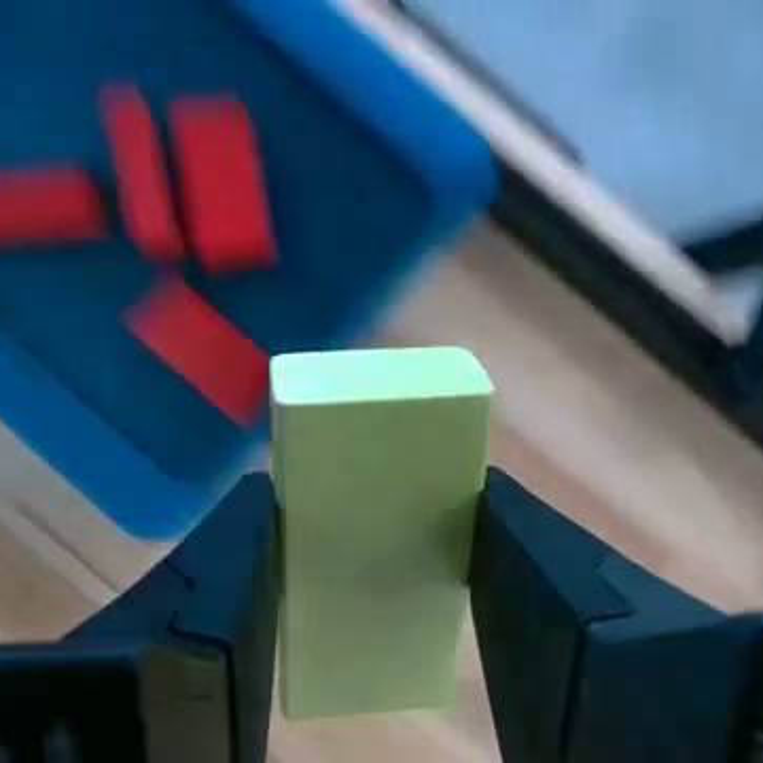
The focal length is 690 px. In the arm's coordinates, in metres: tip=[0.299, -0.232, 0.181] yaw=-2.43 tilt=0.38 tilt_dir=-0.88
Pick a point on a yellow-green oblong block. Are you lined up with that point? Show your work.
Yellow-green oblong block: at (380, 520)
Going straight down, the gripper lands at: (364, 500)
Error right in the picture ≈ 0.000 m
Error up in the picture ≈ 0.000 m
Picture right, in the arm's axes = (cos(yaw), sin(yaw)) = (cos(-2.43), sin(-2.43)) = (-0.757, -0.653)
Picture up, in the arm's axes = (-sin(yaw), cos(yaw)) = (0.653, -0.757)
Move = error right × picture right + error up × picture up = 0.000 × (-0.757, -0.653) + 0.000 × (0.653, -0.757) = (0.000, 0.000) m
Target = tip + move = (0.299, -0.232) + (0.000, 0.000) = (0.299, -0.232) m
Distance to move = √(0.000² + 0.000²) = 0.000 m
Lined up (within 0.02 m)? 0.000 < 0.02, so yes
